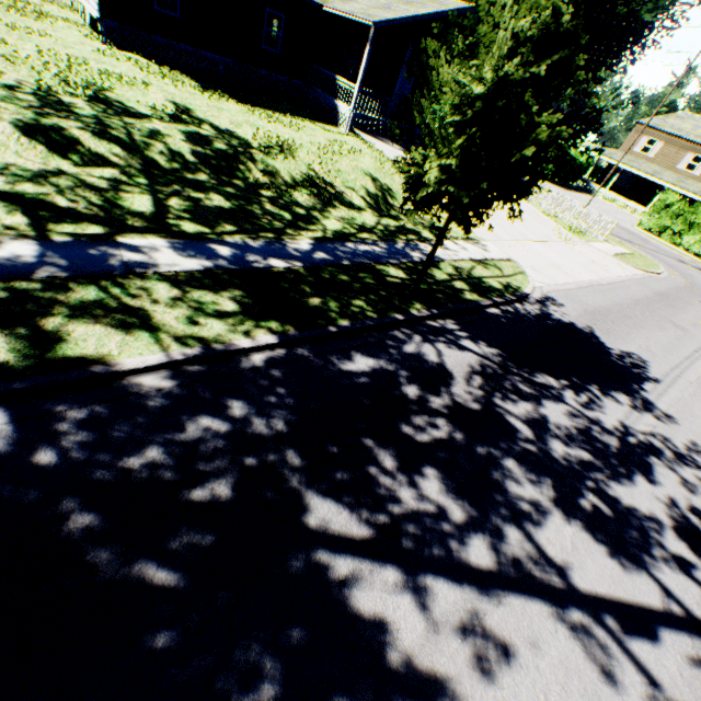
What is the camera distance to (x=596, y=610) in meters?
4.11

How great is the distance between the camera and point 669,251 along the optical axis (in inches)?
1118

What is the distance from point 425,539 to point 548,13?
271 inches

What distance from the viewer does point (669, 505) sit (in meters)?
5.84

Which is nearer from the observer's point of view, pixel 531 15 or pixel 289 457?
pixel 289 457

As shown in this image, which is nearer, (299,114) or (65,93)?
(65,93)

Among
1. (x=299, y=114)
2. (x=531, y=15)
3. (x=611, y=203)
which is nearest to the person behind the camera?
(x=531, y=15)

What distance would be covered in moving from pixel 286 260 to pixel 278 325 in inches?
92.9

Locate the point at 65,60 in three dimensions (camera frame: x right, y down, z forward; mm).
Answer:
(-9228, -9370, 11336)

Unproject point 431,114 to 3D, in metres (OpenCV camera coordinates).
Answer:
(1.42, -4.17, 6.20)

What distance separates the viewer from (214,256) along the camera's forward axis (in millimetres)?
6934

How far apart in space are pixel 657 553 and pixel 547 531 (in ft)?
6.01

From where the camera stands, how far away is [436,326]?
7.85m

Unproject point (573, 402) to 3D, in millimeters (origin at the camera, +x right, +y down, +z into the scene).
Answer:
(4625, 1080, 7273)

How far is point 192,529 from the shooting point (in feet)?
11.3

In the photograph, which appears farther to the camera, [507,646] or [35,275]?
[35,275]

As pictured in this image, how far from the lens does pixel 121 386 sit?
436 cm

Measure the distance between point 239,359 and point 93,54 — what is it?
15.7m

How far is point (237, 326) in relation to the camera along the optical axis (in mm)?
5637

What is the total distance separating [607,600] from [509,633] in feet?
5.16

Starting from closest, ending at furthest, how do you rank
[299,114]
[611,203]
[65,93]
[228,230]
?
[228,230], [65,93], [299,114], [611,203]

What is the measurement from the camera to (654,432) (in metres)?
7.40

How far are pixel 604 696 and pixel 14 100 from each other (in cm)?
1486
